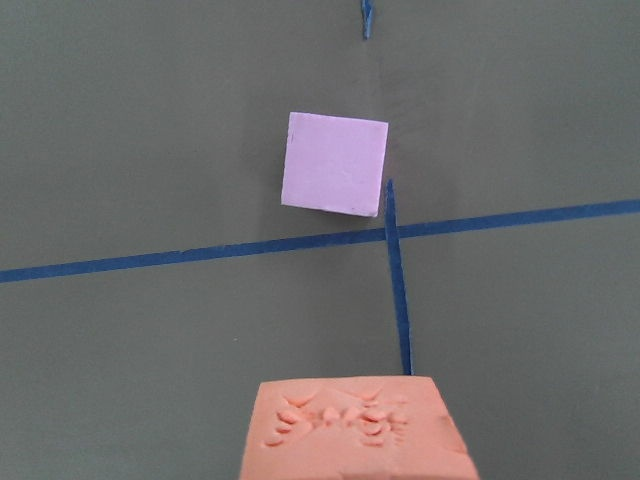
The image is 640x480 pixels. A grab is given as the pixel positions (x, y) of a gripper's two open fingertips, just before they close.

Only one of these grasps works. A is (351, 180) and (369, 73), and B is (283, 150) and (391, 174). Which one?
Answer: B

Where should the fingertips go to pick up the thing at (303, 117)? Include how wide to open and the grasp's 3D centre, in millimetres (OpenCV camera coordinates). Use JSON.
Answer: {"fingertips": [[276, 160], [396, 175]], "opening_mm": 84, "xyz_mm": [11, -52, 323]}

